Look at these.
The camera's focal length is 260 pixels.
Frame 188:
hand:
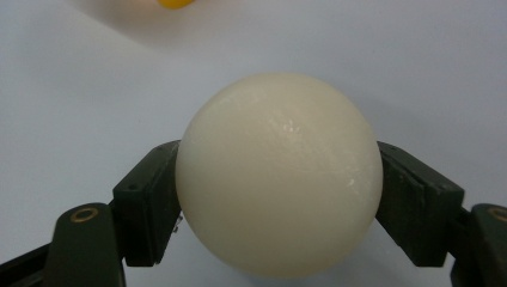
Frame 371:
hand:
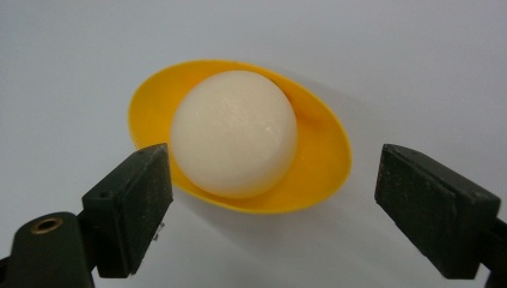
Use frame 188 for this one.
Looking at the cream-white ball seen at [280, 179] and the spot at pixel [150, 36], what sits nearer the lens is the cream-white ball seen at [280, 179].
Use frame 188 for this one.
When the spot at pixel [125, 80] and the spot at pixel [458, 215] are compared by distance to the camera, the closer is the spot at pixel [458, 215].
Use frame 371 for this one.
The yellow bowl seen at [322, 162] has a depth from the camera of 13.9 cm.
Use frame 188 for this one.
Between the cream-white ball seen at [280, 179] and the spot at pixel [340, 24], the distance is 12.8 cm.
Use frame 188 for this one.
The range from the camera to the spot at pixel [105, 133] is 16.5 cm.
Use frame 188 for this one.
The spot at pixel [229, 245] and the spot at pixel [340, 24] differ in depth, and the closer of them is the spot at pixel [229, 245].
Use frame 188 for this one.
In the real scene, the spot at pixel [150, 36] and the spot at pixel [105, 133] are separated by 7.3 cm, point to point.
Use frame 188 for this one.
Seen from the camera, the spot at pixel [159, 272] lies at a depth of 13.5 cm.
